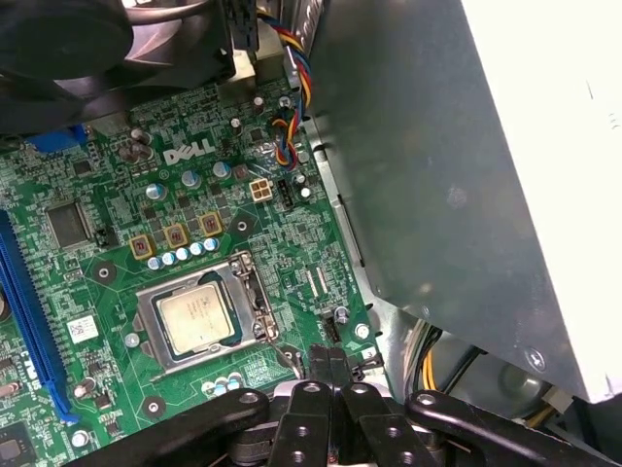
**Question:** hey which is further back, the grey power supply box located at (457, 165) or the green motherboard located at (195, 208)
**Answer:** the green motherboard

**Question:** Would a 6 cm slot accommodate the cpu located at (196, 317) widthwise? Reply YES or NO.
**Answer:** YES

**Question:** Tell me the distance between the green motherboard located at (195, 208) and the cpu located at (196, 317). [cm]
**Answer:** 5.7 cm

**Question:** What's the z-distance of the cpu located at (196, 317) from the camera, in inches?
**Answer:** 7.8 in

